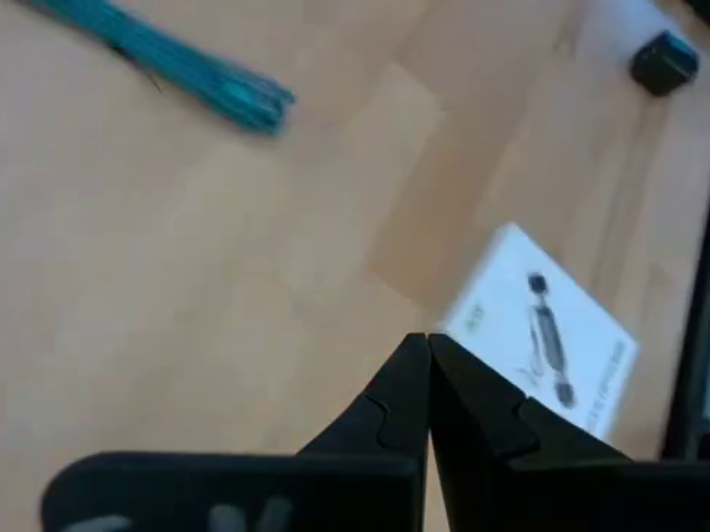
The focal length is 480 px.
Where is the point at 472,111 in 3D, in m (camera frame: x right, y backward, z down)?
(0.078, -0.317, -0.103)

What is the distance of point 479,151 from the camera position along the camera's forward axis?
31.0 cm

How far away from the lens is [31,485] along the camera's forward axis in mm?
181

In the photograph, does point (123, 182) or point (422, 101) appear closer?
point (123, 182)

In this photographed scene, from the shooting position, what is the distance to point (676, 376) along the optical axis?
1.077ft

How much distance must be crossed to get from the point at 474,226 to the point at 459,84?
0.101 meters

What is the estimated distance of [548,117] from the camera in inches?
13.56

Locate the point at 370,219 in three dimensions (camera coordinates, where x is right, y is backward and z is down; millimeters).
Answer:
(9, -266, -26)

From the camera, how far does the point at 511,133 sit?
0.326m

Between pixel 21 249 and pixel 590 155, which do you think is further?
pixel 590 155

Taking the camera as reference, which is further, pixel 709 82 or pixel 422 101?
pixel 709 82

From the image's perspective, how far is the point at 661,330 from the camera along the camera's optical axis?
0.334 metres

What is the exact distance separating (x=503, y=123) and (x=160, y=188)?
0.225 m

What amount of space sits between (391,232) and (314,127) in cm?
7.2

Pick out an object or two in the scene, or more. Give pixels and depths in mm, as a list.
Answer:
- card box [539, 333]: 271 mm

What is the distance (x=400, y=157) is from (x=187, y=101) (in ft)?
0.395

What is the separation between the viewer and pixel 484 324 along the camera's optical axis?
0.257 m

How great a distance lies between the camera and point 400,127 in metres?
0.291
